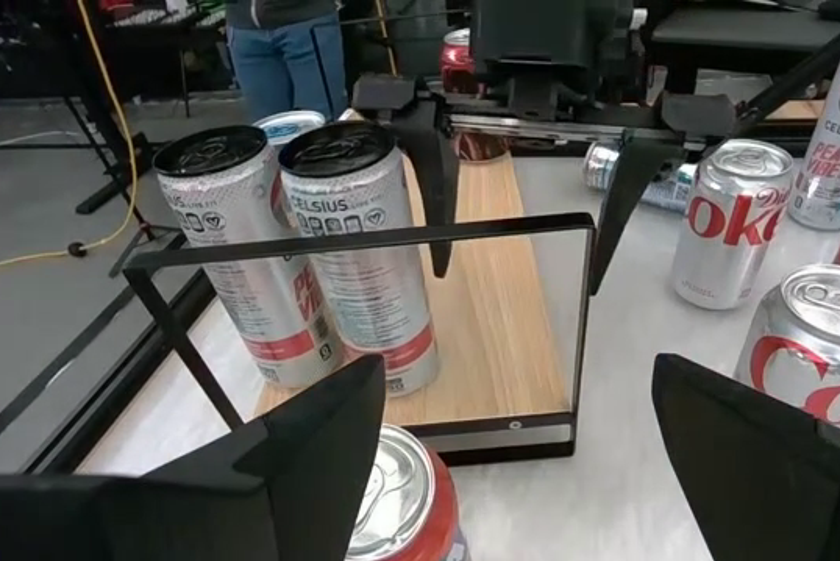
Would you mind estimating how wide the silver can at x=739, y=194 is? -> It's about 6.1 cm across.
What would the silver can at x=739, y=194 measure tip to tip? -> Probably 12.7 cm.
Okay, the black-topped can at x=341, y=161 versus the silver can at x=739, y=194: which one's closer to the camera? -> Looks like the black-topped can.
